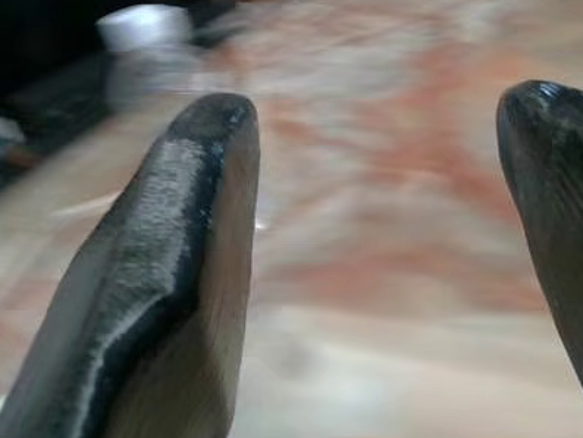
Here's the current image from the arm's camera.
Point x=392, y=85 is at a depth of 45.1 centimetres.
Seen from the camera, point x=389, y=315 lies at a depth of 24.4 centimetres.
Measured from the camera, point x=438, y=47 is 49.4 centimetres away.
The distance separating point x=317, y=391 and point x=389, y=315 is roughly 4.4 centimetres.
As for point x=317, y=391 and point x=423, y=52, the farther away is point x=423, y=52.
